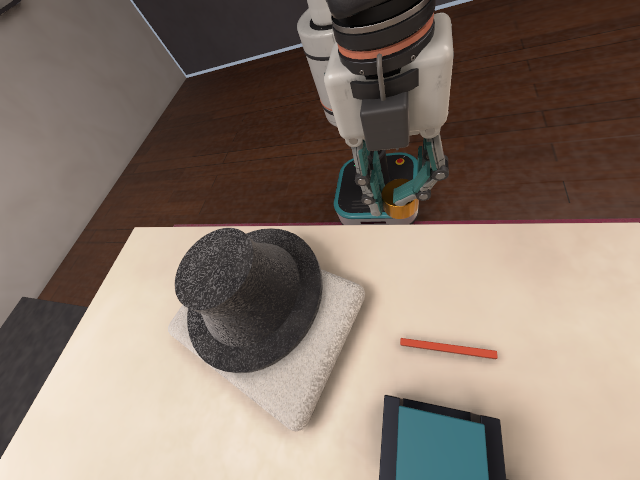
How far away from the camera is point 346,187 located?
158.3cm

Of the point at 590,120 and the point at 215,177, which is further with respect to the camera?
the point at 215,177

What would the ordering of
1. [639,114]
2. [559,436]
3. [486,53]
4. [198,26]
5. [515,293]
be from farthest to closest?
[198,26] > [486,53] > [639,114] > [515,293] > [559,436]

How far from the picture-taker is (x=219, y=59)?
351.6 cm

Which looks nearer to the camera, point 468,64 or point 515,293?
point 515,293

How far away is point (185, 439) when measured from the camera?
59.6 centimetres

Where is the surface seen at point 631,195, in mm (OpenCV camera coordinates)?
(1480, -211, 1273)

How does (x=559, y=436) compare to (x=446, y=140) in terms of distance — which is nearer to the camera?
(x=559, y=436)

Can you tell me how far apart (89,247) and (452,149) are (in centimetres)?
312.1

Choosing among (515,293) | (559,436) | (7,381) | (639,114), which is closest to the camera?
(559,436)

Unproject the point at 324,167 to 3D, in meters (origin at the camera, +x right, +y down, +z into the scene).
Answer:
(0.034, -0.545, 2.013)

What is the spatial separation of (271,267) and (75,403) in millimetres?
704

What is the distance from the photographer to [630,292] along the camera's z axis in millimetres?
482

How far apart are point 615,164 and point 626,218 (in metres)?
0.347

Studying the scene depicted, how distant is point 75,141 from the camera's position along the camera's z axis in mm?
2559

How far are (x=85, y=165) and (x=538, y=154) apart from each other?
373.1 cm

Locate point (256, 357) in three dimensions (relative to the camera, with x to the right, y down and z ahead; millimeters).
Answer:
(-133, 246, 561)

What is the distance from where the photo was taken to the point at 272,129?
2473mm

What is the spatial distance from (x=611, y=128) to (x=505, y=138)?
490 millimetres

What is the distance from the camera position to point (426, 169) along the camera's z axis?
26.0 centimetres

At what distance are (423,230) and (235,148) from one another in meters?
2.277

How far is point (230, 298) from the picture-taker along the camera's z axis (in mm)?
487

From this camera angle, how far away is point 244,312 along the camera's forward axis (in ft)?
1.754
